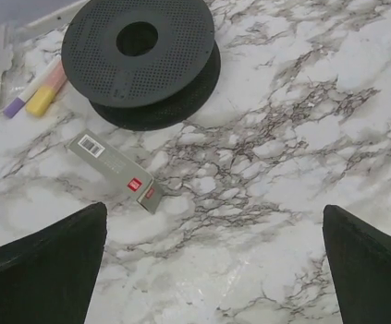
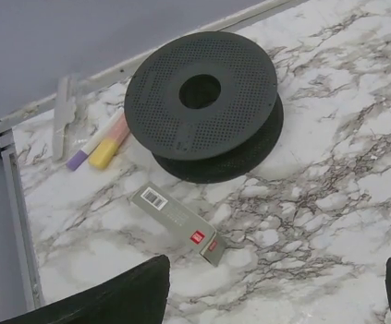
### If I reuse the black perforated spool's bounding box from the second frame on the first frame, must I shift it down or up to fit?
up

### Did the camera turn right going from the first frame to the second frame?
no

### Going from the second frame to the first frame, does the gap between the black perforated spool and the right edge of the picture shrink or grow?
grow

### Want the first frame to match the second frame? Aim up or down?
up

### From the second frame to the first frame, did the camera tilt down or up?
down

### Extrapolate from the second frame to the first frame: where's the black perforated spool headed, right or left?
left

